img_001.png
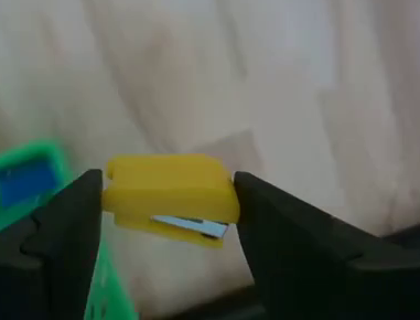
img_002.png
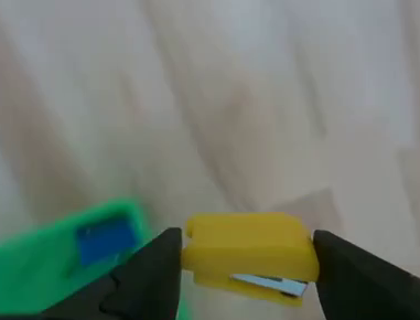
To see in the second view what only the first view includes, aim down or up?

down

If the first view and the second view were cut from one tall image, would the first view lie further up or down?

down

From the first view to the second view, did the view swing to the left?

yes

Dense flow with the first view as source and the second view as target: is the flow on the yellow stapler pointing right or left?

right

